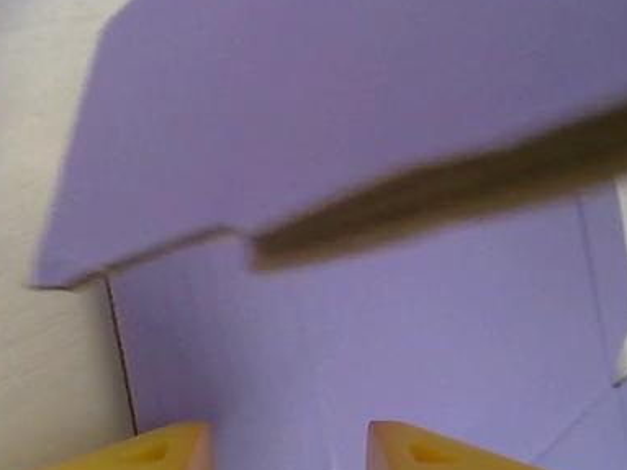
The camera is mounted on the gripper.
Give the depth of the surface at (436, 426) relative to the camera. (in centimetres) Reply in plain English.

The estimated depth of the surface at (436, 426) from the camera is 15.9 cm.

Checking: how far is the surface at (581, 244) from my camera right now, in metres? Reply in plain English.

The estimated depth of the surface at (581, 244) from the camera is 0.233 m.

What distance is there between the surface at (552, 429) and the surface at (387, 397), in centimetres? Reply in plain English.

The vector from the surface at (552, 429) to the surface at (387, 397) has a length of 9.1 cm.

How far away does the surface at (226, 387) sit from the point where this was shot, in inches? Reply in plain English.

The distance from the camera to the surface at (226, 387) is 4.3 in.

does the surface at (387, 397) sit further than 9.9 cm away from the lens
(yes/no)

Yes.

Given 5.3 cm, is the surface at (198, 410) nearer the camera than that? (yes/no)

No.

